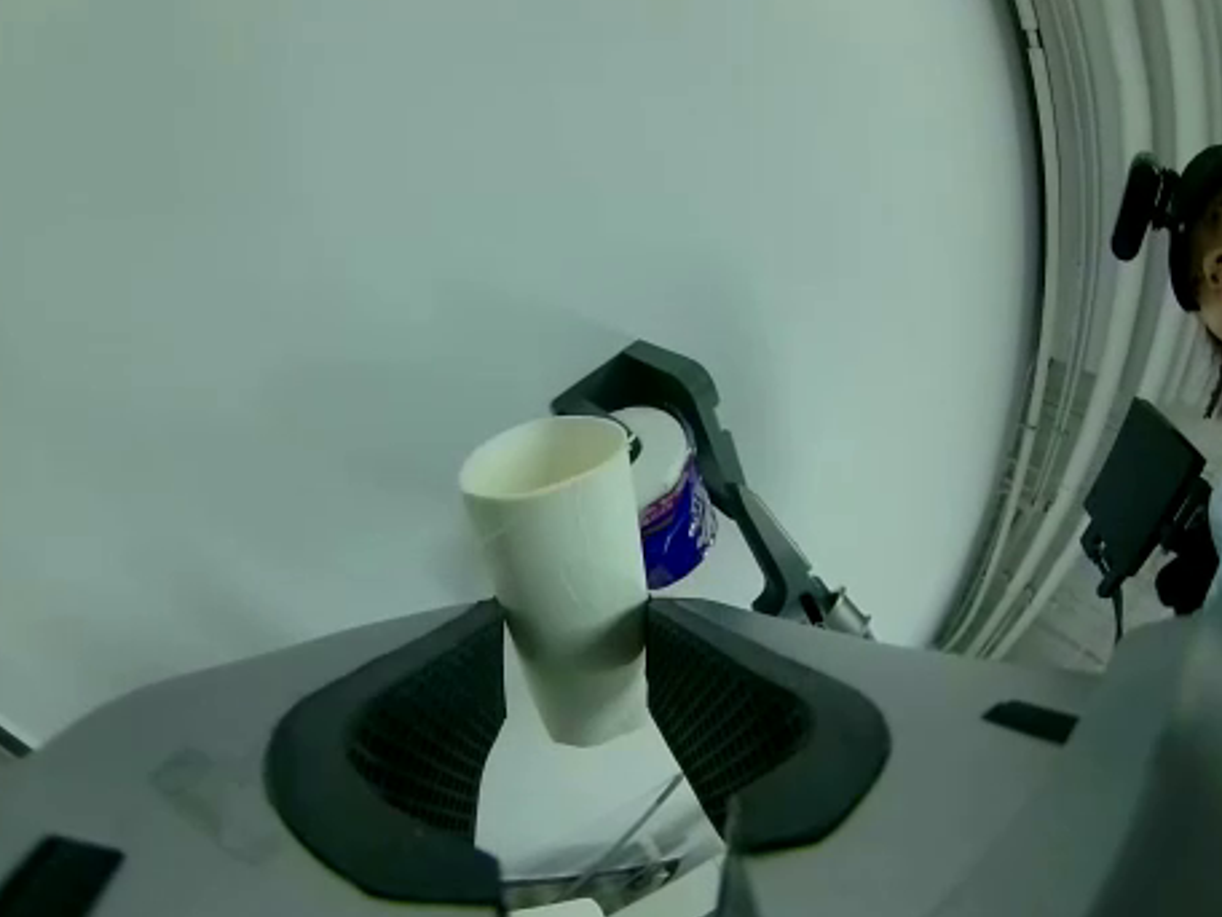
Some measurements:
Q: Looking at the picture, what's the actual width of the empty tube (metres)?
A: 0.041 m.
Q: distance camera the empty tube
[metres]
A: 0.097 m.
